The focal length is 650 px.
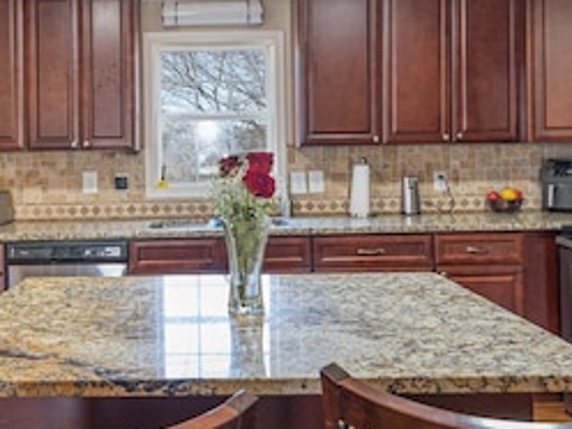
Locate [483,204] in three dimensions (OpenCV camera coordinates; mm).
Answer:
(1165, -77, 4068)

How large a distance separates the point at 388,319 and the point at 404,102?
237 cm

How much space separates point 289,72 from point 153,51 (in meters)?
0.85

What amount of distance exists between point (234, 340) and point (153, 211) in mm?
2675

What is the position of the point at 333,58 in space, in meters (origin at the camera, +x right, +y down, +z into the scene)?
(0.25, -0.88, 3.63)

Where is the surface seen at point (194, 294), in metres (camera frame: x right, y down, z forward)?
(-0.26, 0.22, 1.79)

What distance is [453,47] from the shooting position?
3679 mm

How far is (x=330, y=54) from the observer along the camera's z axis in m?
3.63

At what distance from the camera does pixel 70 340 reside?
1315mm

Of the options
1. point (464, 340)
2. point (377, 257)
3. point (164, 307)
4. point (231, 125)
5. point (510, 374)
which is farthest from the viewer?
point (231, 125)

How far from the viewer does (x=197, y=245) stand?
3291 millimetres

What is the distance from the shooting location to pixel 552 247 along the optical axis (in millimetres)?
3421

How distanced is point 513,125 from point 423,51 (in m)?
0.65

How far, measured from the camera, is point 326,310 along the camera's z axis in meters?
1.61

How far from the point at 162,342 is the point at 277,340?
235 mm

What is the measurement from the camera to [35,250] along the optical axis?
3148 mm

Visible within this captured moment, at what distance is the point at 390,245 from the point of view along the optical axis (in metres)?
3.39

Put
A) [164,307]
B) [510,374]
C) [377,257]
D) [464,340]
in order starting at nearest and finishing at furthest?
[510,374] → [464,340] → [164,307] → [377,257]

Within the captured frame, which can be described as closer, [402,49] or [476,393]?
[476,393]

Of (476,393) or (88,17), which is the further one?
(88,17)

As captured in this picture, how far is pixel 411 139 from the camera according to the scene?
3.72m

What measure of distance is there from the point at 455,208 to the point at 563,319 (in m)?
0.93

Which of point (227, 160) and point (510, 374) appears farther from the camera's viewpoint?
point (227, 160)
